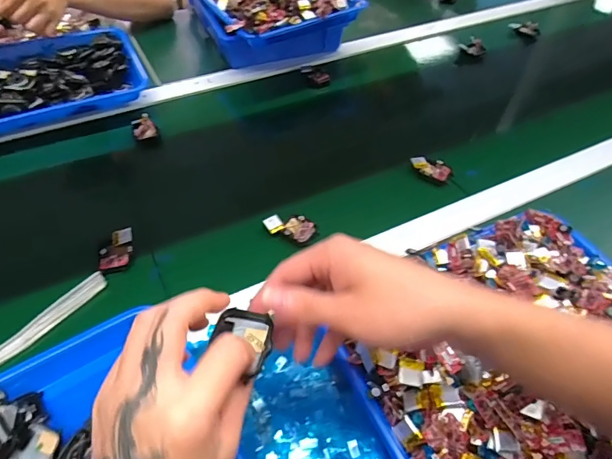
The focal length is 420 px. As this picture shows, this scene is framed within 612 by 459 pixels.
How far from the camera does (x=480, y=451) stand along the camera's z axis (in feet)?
1.111

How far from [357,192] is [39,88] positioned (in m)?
0.507

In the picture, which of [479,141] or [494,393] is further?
[479,141]

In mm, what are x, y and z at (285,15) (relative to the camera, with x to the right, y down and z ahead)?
(-34, -335, 661)

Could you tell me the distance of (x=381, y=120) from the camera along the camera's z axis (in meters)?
1.491

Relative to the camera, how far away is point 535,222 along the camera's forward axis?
0.504m

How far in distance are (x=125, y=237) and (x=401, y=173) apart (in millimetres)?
390

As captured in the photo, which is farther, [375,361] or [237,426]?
[375,361]

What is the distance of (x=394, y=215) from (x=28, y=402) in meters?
0.490

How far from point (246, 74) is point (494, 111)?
0.839m

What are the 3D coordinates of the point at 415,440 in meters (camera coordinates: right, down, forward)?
(0.088, 0.170, 0.346)

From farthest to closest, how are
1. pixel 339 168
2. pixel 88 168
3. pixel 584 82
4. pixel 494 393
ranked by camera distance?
pixel 339 168 → pixel 584 82 → pixel 88 168 → pixel 494 393

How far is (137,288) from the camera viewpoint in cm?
46.0

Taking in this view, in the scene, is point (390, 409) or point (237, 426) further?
point (390, 409)

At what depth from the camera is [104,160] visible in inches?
38.08

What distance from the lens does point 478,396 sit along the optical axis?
337 millimetres

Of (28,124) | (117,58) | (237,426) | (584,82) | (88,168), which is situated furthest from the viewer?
(584,82)

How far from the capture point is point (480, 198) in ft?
4.332

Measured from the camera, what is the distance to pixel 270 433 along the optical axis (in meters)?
0.372

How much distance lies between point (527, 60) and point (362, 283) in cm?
112.5

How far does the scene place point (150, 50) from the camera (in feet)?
2.840

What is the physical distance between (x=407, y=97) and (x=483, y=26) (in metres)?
0.452

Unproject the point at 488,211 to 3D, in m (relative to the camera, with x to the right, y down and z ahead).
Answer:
(0.547, -0.053, 1.294)
